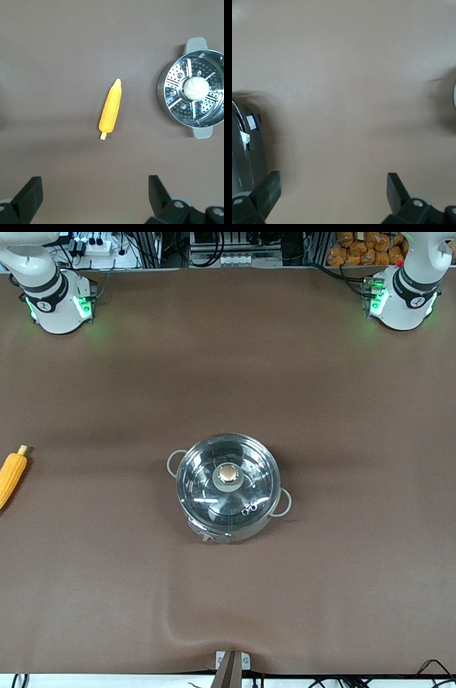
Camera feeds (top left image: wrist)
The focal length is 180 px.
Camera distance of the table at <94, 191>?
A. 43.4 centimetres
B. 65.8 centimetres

B. 65.8 centimetres

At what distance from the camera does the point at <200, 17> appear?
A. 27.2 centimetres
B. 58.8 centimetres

B. 58.8 centimetres

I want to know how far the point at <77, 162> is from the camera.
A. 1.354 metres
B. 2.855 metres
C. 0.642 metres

C. 0.642 metres

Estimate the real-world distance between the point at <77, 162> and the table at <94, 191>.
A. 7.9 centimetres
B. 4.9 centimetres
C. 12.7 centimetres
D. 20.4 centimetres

C. 12.7 centimetres

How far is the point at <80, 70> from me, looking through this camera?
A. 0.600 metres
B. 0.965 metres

A. 0.600 metres

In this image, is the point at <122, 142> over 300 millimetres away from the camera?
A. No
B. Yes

B. Yes

